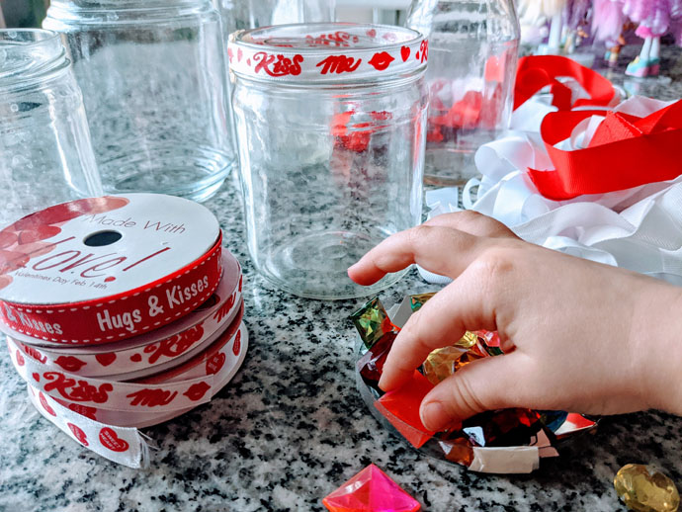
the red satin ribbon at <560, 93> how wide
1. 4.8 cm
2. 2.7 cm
2. 2.7 cm
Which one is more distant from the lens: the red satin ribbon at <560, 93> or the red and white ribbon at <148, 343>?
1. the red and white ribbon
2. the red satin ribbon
2. the red satin ribbon
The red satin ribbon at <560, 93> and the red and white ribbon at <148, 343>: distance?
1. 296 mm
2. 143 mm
1. 296 mm
